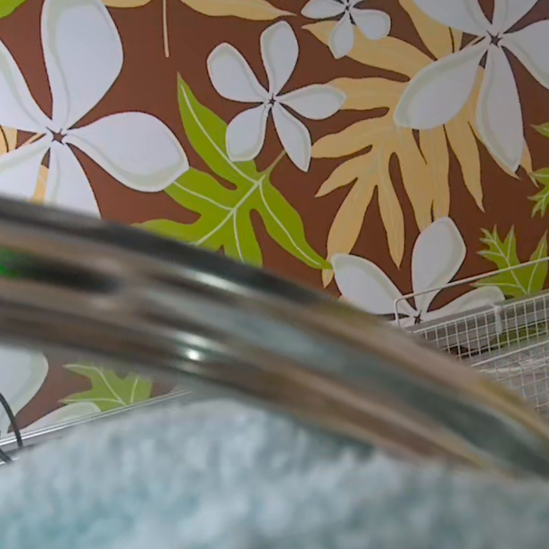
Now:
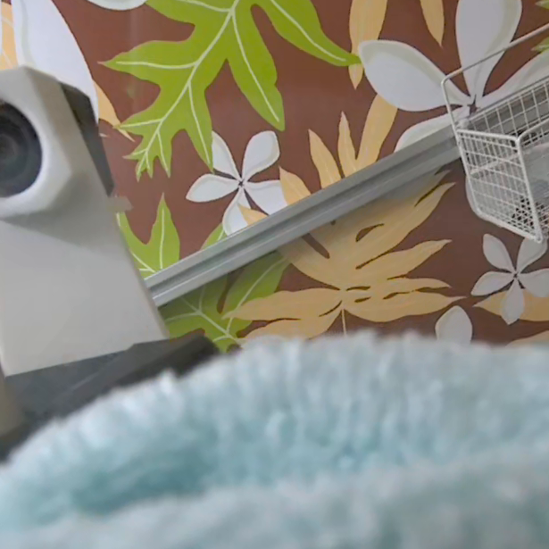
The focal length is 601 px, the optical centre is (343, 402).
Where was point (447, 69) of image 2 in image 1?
[402, 289]
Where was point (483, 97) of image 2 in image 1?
[426, 313]
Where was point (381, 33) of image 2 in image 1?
[352, 250]
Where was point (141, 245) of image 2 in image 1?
[118, 378]
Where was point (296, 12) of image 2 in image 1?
[287, 222]
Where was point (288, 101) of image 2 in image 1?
hidden
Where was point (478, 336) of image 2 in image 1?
hidden
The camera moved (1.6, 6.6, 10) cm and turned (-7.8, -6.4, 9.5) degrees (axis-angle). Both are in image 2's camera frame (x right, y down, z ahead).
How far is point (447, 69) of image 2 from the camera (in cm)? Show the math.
Same point in image 1: (402, 289)
Lens distortion: small, but non-square pixels can throw off triangulation
Depth ≈ 61.1 cm
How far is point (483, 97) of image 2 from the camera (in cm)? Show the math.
Same point in image 1: (426, 313)
Lens distortion: small, but non-square pixels can throw off triangulation
Depth ≈ 62.2 cm
